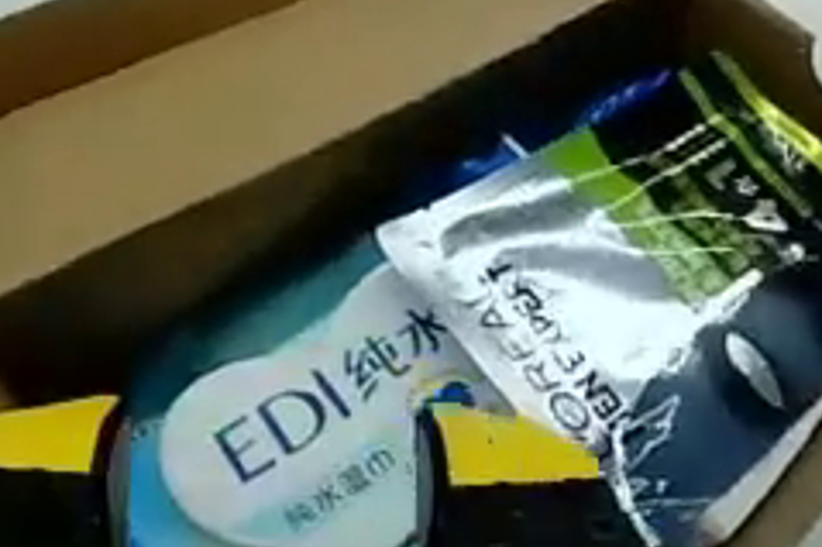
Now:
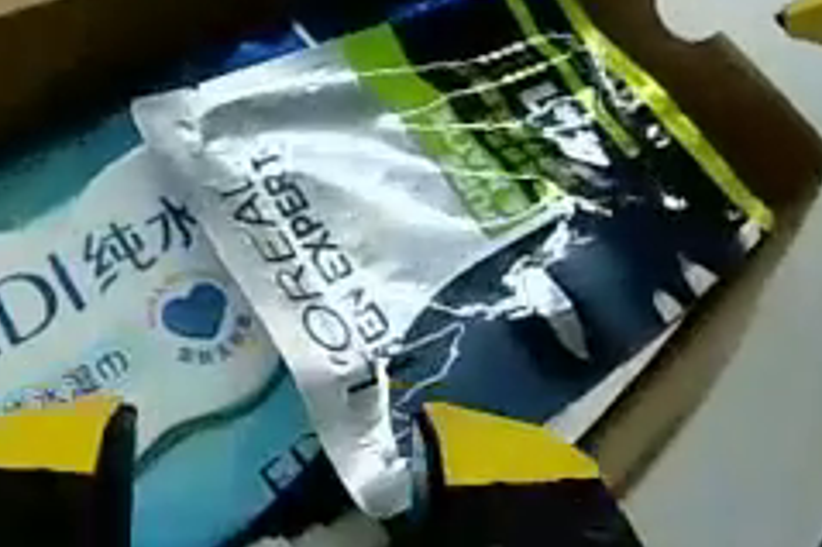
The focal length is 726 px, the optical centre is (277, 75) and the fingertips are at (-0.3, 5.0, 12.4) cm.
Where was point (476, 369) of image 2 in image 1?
[692, 429]
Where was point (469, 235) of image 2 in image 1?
[679, 314]
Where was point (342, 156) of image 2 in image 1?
[564, 256]
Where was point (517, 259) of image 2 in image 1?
[719, 329]
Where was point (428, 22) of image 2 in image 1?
[620, 118]
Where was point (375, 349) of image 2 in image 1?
[610, 423]
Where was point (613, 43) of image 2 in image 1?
[781, 109]
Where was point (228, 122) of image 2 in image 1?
[464, 237]
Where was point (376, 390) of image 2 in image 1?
[614, 459]
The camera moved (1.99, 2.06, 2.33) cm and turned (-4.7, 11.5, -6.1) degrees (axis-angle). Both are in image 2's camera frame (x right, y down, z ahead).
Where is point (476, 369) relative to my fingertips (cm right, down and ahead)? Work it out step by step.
Same point in image 1: (692, 429)
Lens distortion: too large to triangulate
Depth by eye ≈ 14.3 cm
Right of the camera ≈ 4.3 cm
Down from the camera ≈ 6.3 cm
From the fingertips = (right, down, depth) - fingertips = (4.3, 6.3, 14.3) - (-0.3, 5.0, 12.4) = (4.6, 1.3, 1.9) cm
Is that point where the fingertips would close? no
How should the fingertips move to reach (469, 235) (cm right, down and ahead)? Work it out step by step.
Same point in image 1: (679, 314)
Lens distortion: too large to triangulate
Depth by eye ≈ 16.8 cm
Right of the camera ≈ 4.6 cm
Down from the camera ≈ 3.9 cm
From the fingertips = (right, down, depth) - fingertips = (4.6, 3.9, 16.8) - (-0.3, 5.0, 12.4) = (4.9, -1.1, 4.4) cm
Is that point where the fingertips would close? no
